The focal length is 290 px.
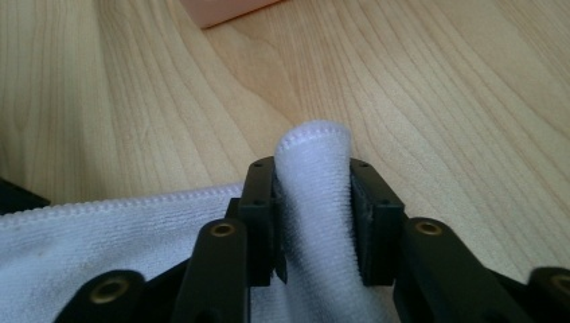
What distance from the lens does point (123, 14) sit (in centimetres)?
16.1

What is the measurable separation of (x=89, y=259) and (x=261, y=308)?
53 millimetres

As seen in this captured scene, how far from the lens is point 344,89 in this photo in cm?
12.8

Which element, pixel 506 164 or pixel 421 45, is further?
pixel 421 45

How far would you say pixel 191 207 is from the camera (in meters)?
0.092

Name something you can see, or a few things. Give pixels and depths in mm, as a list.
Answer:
- table (436,101): 120 mm

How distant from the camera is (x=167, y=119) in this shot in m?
0.136

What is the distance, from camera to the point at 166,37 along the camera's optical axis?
15.2 cm

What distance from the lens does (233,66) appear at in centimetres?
14.0

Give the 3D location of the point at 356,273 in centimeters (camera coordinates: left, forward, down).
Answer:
(-1.9, 7.7, 3.0)

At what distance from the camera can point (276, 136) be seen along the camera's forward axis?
125 millimetres

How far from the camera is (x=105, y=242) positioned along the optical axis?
0.286 feet

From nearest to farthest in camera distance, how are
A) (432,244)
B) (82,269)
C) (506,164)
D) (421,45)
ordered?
(432,244) → (82,269) → (506,164) → (421,45)

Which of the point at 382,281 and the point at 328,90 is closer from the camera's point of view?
the point at 382,281

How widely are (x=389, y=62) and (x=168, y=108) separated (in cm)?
10.3

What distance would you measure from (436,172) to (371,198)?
0.053m

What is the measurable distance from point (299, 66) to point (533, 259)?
0.115m

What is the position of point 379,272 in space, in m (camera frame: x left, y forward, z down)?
(-0.024, 0.074, 0.028)
